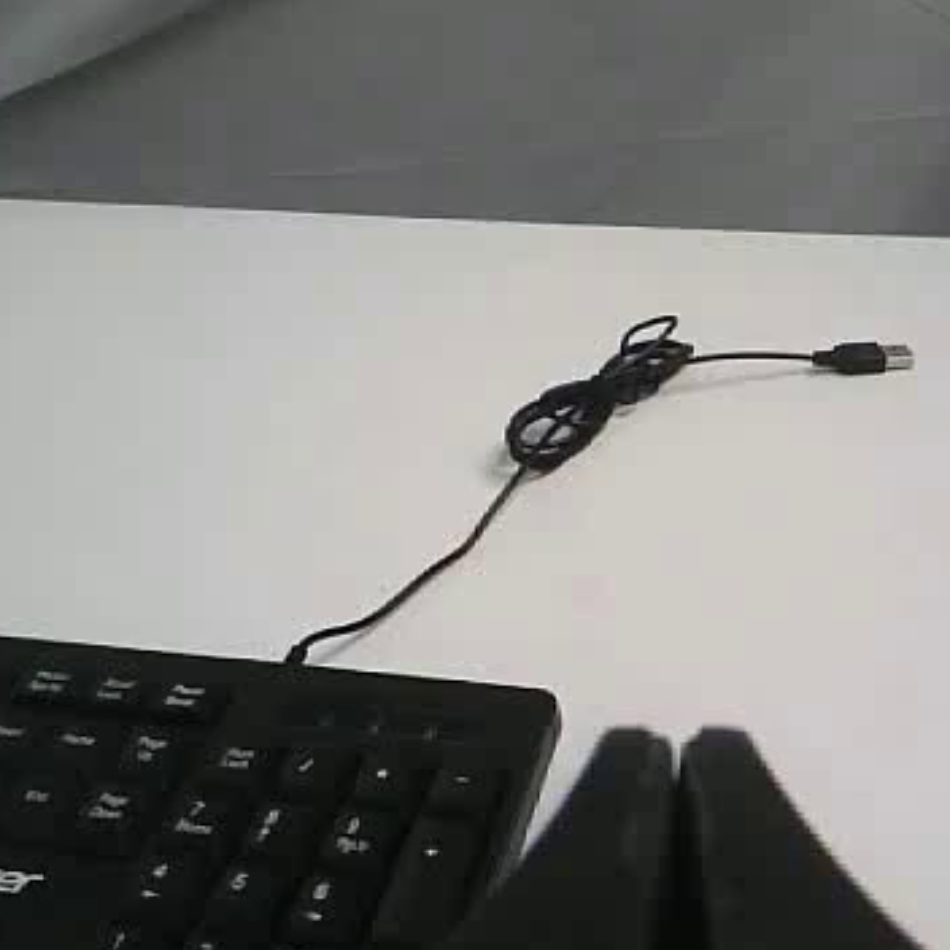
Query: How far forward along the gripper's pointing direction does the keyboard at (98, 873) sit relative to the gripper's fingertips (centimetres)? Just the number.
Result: 15.9
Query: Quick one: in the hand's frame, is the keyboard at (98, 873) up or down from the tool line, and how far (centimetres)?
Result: 10.9 down
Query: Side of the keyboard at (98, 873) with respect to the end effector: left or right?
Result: left
